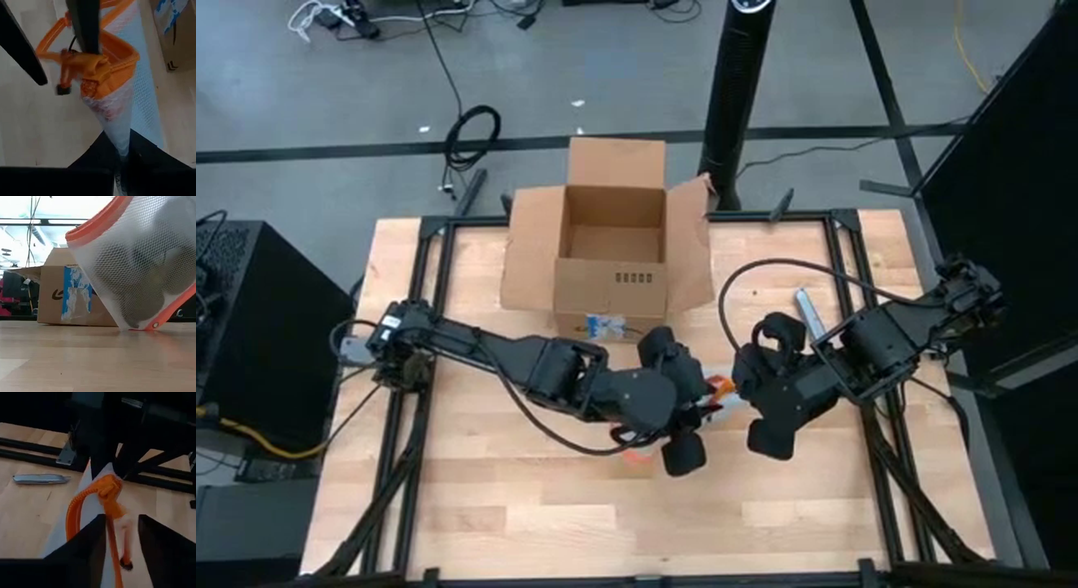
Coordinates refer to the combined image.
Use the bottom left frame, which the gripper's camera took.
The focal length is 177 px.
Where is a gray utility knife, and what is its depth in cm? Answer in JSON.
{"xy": [41, 478], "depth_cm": 50.8}
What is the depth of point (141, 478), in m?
0.54
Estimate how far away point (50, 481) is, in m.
0.51
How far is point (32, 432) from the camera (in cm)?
65.2
